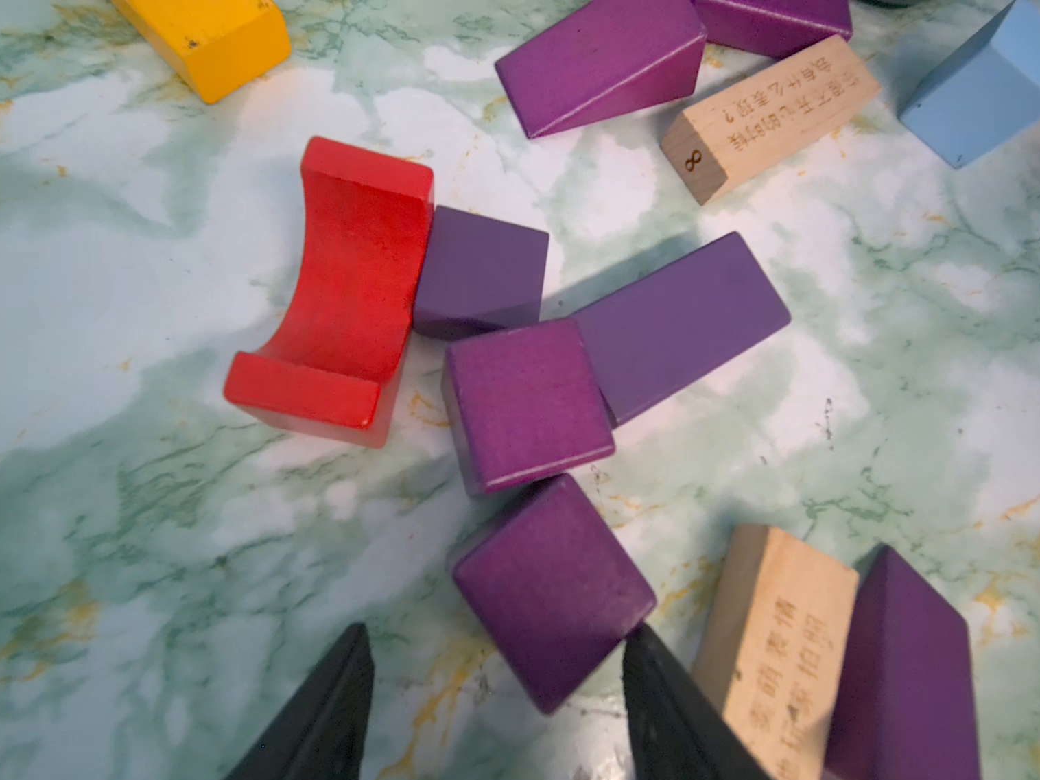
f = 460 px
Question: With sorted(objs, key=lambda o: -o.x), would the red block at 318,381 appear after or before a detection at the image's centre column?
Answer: after

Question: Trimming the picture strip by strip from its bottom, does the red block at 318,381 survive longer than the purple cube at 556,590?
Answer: yes

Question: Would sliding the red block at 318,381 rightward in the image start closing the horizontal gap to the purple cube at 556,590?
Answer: yes

